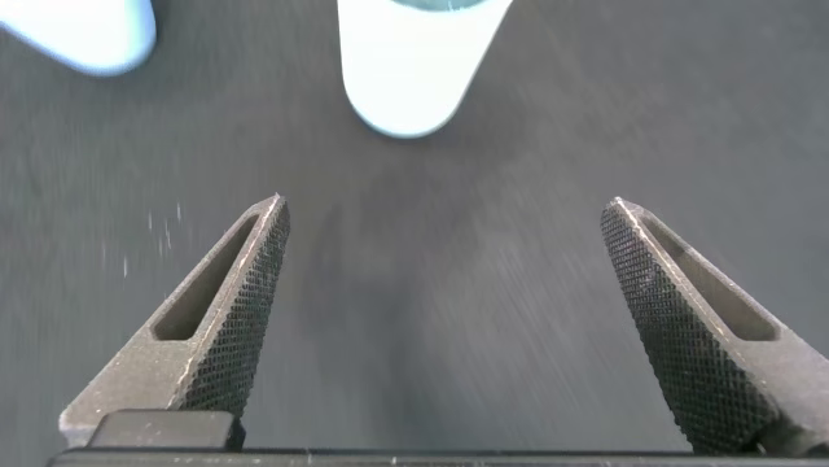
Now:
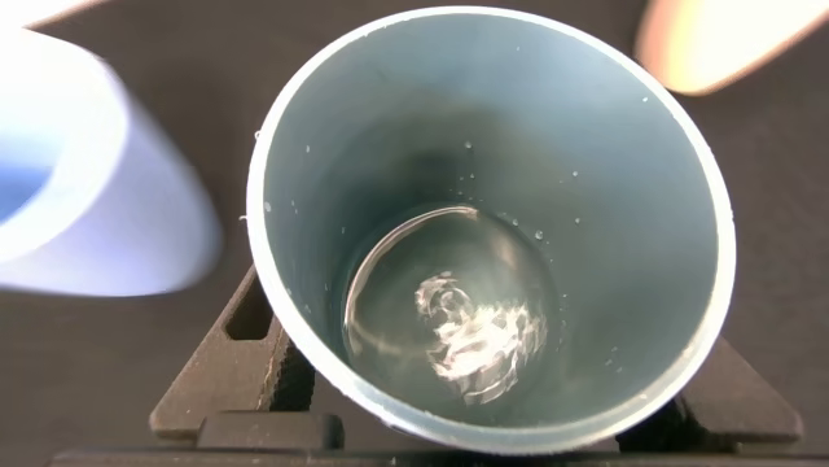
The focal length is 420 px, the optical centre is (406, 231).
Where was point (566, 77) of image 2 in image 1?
out of view
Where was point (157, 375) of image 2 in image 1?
[111, 135]
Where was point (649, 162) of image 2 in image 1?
out of view
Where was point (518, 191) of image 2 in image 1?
out of view
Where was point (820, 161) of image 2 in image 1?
out of view
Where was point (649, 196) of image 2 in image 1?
out of view
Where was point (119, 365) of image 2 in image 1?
[74, 128]
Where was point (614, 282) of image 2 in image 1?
out of view
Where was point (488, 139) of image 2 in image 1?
out of view
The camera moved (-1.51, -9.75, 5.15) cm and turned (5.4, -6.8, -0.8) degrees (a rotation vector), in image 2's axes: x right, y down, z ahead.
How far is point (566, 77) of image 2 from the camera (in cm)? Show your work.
Same point in image 1: out of view, so can't triangulate
Depth ≈ 8.3 cm
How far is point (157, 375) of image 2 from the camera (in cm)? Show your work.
Same point in image 1: (111, 135)
Lens distortion: small
Corrected for the turn = (111, 135) rotated by (-5.4, 6.8, 0.8) degrees = (185, 178)
Disparity in y = 178 − 375 = -197 px
Pixels from centre = 178 − 231 = -53 px
Depth = (focal length × move down − pixels from centre × move ahead) ÷ disparity = (420 × (-9.75) − (-53) × 5.15) ÷ (-197) = (-4095 − (-272.95)) ÷ (-197) = -3822.05 ÷ (-197) = 19.4 cm
